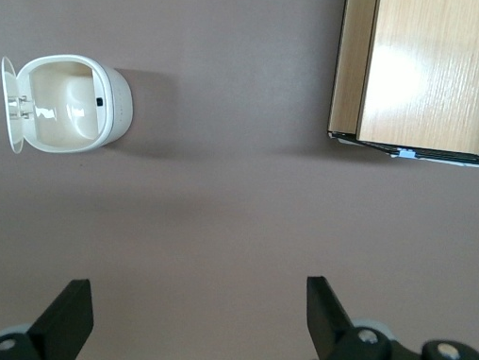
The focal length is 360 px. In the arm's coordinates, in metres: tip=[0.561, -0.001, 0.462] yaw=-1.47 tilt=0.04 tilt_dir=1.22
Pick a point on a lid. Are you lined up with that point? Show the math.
Lid: at (12, 100)
Going straight down, the gripper lands at: (231, 149)
Gap right in the picture: about -0.275 m
Gap up in the picture: about 0.087 m
Picture right, in the arm's axes = (cos(yaw), sin(yaw)) = (cos(-1.47), sin(-1.47)) = (0.101, -0.995)
Picture up, in the arm's axes = (-sin(yaw), cos(yaw)) = (0.995, 0.101)
Move = gap right * picture right + gap up * picture up = -0.275 * (0.101, -0.995) + 0.087 * (0.995, 0.101) = (0.059, 0.282) m
Target = tip + move = (0.561, -0.001) + (0.059, 0.282) = (0.620, 0.281) m
Length of the move = sqrt(0.059^2 + 0.282^2) = 0.288 m
Lined up (within 0.02 m)? 0.288 >= 0.02, so no
